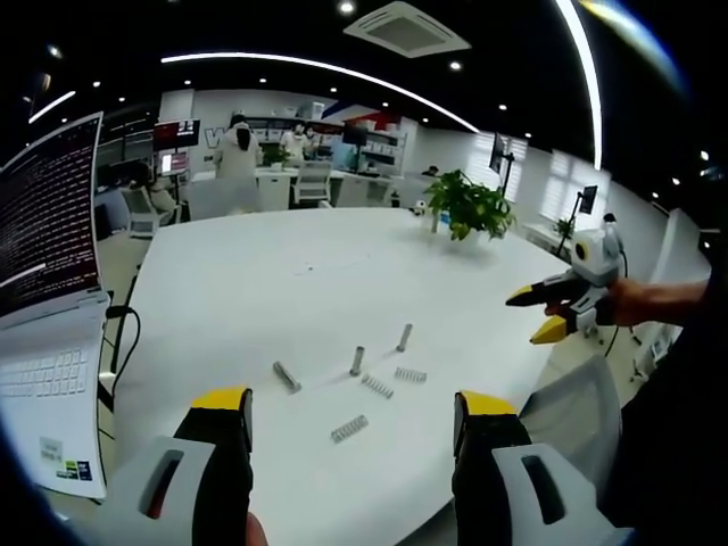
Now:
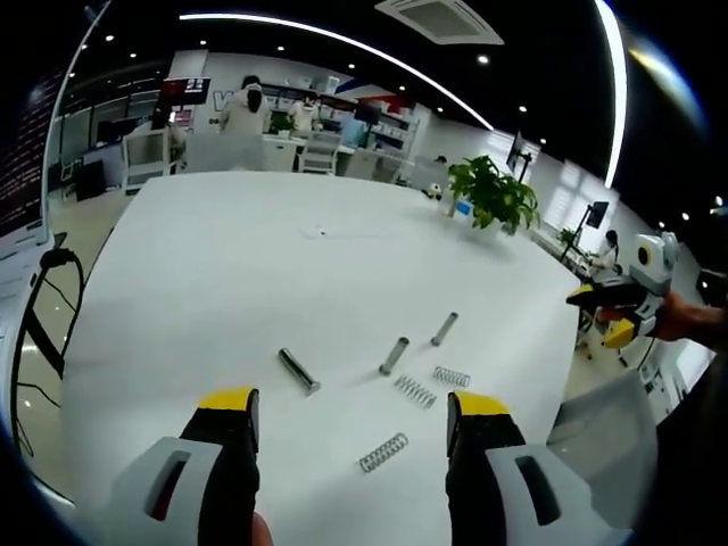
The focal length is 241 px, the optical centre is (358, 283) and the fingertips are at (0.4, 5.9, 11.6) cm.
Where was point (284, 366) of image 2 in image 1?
[277, 375]
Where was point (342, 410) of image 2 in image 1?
[319, 401]
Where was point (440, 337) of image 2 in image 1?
[404, 344]
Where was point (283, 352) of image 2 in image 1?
[276, 364]
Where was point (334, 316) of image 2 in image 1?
[317, 336]
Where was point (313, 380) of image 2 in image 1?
[296, 383]
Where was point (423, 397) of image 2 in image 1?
[385, 391]
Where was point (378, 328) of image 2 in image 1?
[351, 341]
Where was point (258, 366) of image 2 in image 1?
[257, 376]
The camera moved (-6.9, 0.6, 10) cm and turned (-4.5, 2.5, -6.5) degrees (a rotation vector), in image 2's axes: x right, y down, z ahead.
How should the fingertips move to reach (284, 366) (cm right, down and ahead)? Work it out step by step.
In image 1: (277, 375)
Lens distortion: too large to triangulate
Depth ≈ 24.3 cm
Right of the camera ≈ -8.0 cm
Down from the camera ≈ 9.0 cm
From the fingertips = (right, down, depth) - fingertips = (-8.0, 9.0, 24.3) - (0.4, 5.9, 11.6) = (-8.4, 3.1, 12.7) cm
Between the fingers? no
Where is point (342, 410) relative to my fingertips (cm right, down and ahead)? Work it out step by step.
In image 1: (319, 401)
Lens distortion: too large to triangulate
Depth ≈ 22.1 cm
Right of the camera ≈ -1.6 cm
Down from the camera ≈ 12.9 cm
From the fingertips = (right, down, depth) - fingertips = (-1.6, 12.9, 22.1) - (0.4, 5.9, 11.6) = (-2.0, 7.0, 10.5) cm
Between the fingers? no
